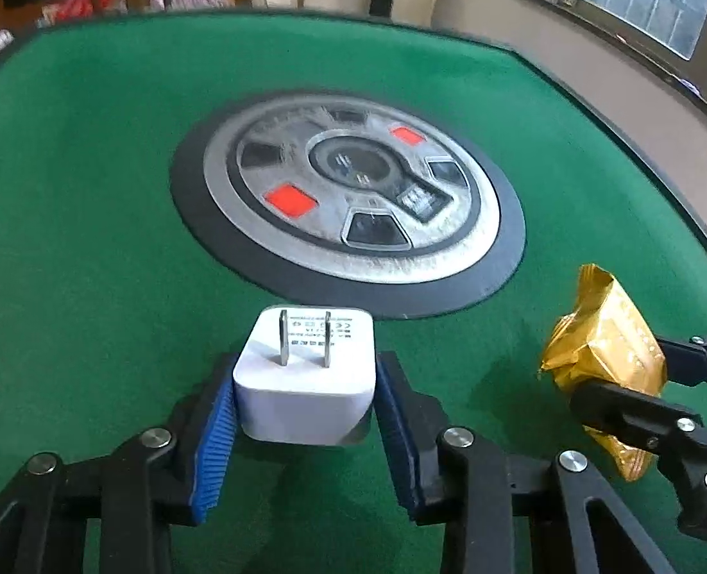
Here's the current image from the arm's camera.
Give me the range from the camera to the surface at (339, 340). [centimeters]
Roughly 11.3 centimeters.
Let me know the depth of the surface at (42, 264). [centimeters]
Somewhere near 14.7 centimeters.
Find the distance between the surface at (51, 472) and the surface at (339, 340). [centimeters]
roughly 8.3 centimeters
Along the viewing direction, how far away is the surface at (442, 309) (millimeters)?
The camera is 182 millimeters from the surface at (442, 309).
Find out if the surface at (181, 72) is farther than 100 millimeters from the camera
yes
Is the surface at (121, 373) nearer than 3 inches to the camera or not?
no
